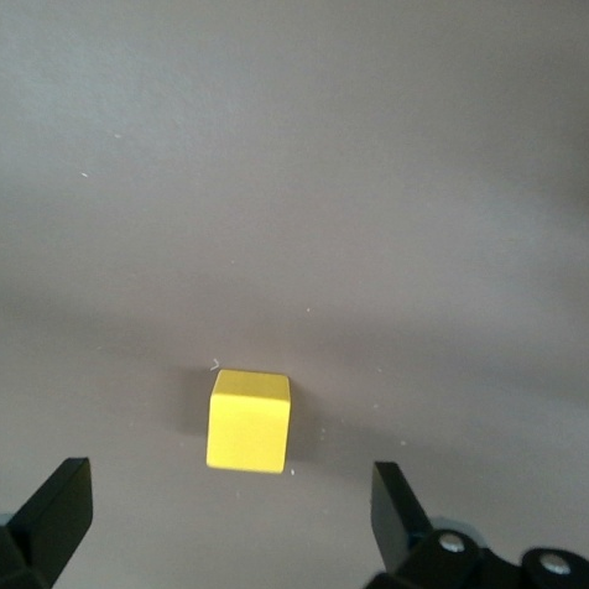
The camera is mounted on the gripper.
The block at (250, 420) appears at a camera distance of 29.7 cm.
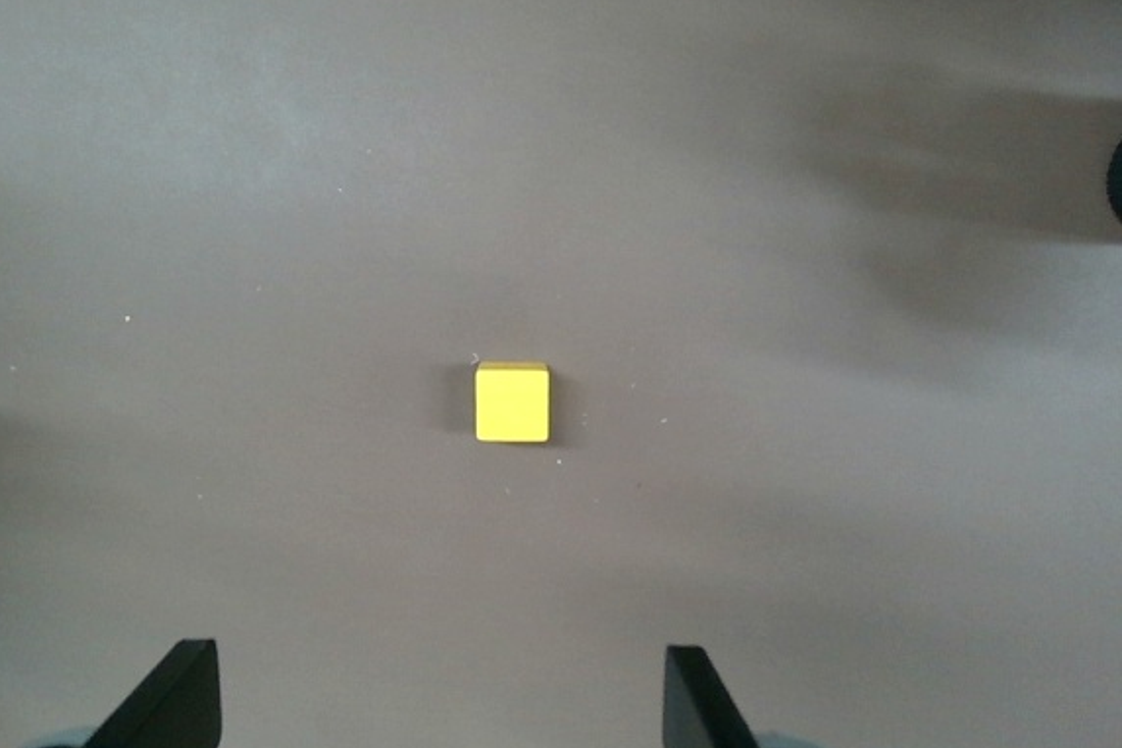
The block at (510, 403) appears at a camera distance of 52.0 cm.
